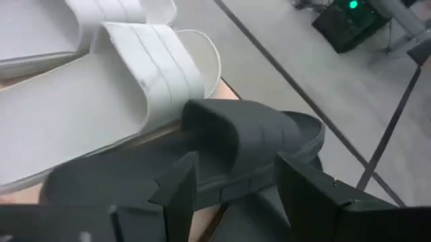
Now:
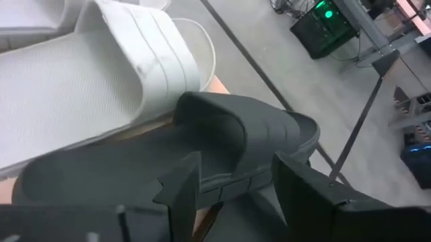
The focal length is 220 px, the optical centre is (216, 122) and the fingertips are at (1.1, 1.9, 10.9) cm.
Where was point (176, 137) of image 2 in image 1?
[179, 142]
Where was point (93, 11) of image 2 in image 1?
[102, 34]
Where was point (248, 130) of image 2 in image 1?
[240, 133]
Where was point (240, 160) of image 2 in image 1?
[235, 163]
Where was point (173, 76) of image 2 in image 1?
[176, 86]
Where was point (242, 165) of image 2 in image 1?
[237, 167]
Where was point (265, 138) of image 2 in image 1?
[260, 140]
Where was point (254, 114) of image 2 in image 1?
[248, 118]
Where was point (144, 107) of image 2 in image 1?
[150, 116]
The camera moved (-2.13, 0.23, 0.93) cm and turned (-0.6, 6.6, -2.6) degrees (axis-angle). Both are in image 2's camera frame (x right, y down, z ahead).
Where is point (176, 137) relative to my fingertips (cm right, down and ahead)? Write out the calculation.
In image 1: (179, 142)
Lens distortion: small
Without the rotation = (179, 142) rotated by (0.6, -6.6, 2.6) degrees = (152, 138)
Shift in x = 152 − 176 = -24 px
Pixels from centre = 152 − 216 = -64 px
Depth = (focal length × move right − pixels from centre × move ahead) ÷ shift = (220 × (-2.13) − (-64) × 0.93) ÷ (-24) = (-468.6 − (-59.52)) ÷ (-24) = -409.08 ÷ (-24) = 17.0 cm
Right of the camera = (x − centre x) × depth ÷ focal length = (176 − 216) × 17.0 ÷ 220 = -3.1 cm
Down from the camera = (y − centre y) × depth ÷ focal length = (137 − 122) × 17.0 ÷ 220 = 1.2 cm
From the fingertips = (right, down, depth) − fingertips = (-3.1, 1.2, 17.0) − (1.1, 1.9, 10.9) = (-4.2, -0.7, 6.1) cm
If I closed now, would that point be between the fingertips? no
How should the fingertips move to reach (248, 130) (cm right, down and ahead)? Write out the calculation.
In image 1: (240, 133)
Lens distortion: small
Without the rotation = (240, 133) rotated by (0.6, -6.6, 2.6) degrees = (214, 131)
Shift in x = 214 − 248 = -34 px
Pixels from centre = 214 − 216 = -2 px
Depth = (focal length × move right − pixels from centre × move ahead) ÷ shift = (220 × (-2.13) − (-2) × 0.93) ÷ (-34) = (-468.6 − (-1.86)) ÷ (-34) = -466.74 ÷ (-34) = 13.7 cm
Right of the camera = (x − centre x) × depth ÷ focal length = (248 − 216) × 13.7 ÷ 220 = 2.0 cm
Down from the camera = (y − centre y) × depth ÷ focal length = (130 − 122) × 13.7 ÷ 220 = 0.5 cm
From the fingertips = (right, down, depth) − fingertips = (2.0, 0.5, 13.7) − (1.1, 1.9, 10.9) = (0.9, -1.4, 2.8) cm
If I closed now, would that point be between the fingertips? no
